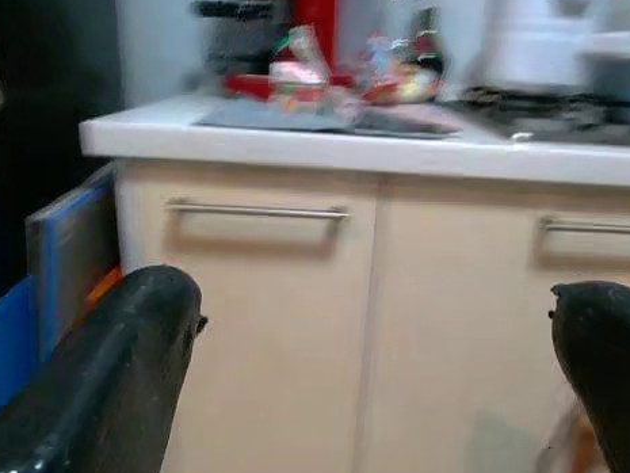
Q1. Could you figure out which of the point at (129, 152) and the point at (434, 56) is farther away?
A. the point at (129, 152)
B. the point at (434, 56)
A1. B

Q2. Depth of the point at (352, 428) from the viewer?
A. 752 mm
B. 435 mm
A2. A

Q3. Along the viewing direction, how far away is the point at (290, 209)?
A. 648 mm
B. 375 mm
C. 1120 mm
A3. A

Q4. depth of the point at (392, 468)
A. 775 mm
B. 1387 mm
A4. A

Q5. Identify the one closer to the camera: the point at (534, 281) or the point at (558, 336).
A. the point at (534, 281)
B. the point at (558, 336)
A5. B

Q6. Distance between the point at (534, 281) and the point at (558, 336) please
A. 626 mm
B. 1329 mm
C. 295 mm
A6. A

